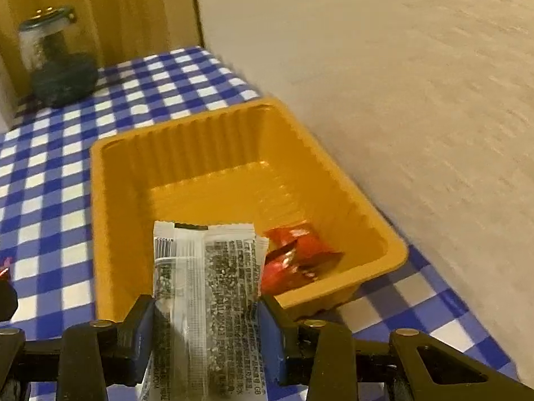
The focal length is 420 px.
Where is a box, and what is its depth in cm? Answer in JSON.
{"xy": [246, 163], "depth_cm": 48.7}
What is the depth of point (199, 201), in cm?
45.0
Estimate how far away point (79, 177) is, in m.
0.53
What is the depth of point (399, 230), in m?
0.38
